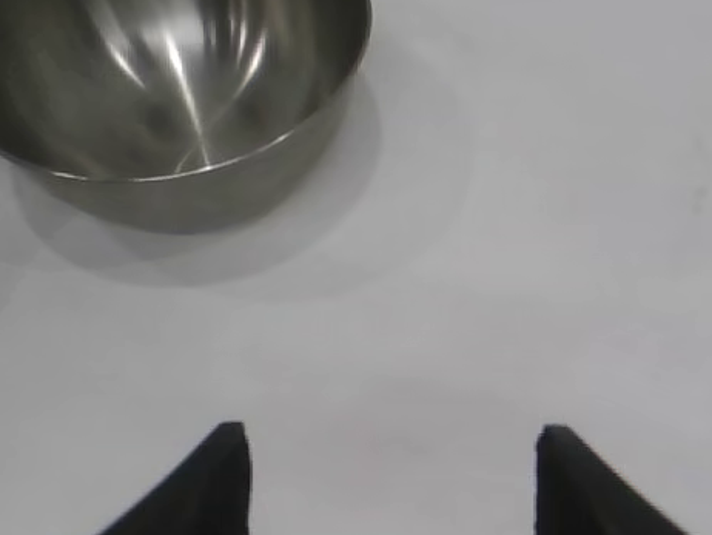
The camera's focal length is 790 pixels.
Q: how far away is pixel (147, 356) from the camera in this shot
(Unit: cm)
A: 37.5 centimetres
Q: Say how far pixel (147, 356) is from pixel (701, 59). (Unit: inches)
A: 14.3 inches
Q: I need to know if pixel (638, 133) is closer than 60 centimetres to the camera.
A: yes
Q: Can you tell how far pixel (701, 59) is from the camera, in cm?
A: 47.4 centimetres
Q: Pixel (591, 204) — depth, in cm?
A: 41.3 centimetres
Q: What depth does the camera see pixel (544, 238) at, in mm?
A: 402 millimetres
